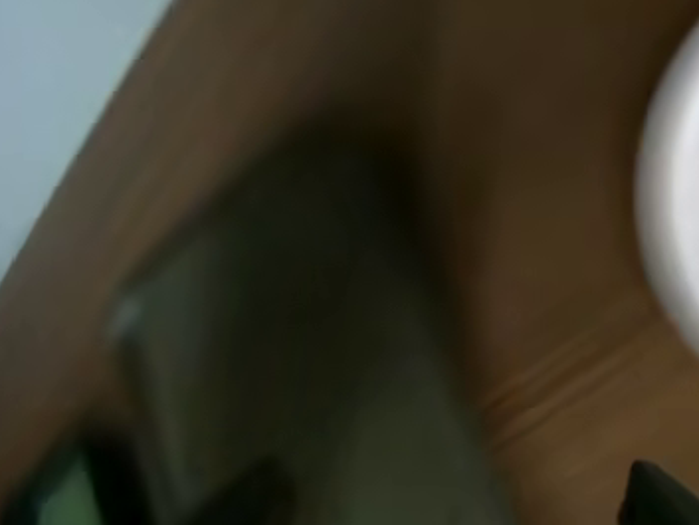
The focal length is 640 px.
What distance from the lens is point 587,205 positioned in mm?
289

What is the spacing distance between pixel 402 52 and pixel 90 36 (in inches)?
11.57

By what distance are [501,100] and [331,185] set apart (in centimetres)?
12.7

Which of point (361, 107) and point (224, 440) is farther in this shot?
point (224, 440)

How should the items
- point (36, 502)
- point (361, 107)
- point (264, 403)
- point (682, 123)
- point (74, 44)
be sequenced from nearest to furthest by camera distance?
point (682, 123) < point (361, 107) < point (264, 403) < point (74, 44) < point (36, 502)

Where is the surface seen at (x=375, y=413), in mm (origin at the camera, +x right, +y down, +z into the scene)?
(16, 88, 377)

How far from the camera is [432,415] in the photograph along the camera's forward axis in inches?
13.71

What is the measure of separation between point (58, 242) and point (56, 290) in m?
0.045

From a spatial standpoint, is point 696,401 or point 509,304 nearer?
point 696,401

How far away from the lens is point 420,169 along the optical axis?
35.7 cm

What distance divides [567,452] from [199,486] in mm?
301

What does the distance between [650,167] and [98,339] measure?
496 mm

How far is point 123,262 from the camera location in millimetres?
576

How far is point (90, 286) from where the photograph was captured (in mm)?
615

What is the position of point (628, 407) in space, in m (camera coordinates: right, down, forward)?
(0.125, 0.065, 0.272)

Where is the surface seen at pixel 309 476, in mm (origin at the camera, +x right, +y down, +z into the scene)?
(-23, 134, 414)

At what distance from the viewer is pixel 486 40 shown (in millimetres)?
329

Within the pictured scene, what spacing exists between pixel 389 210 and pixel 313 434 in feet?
0.490

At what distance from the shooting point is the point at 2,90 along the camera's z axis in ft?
1.802

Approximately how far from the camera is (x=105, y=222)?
0.598 m

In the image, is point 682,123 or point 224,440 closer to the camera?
point 682,123

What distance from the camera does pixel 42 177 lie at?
64.4cm

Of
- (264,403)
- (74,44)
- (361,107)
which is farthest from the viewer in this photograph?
(74,44)
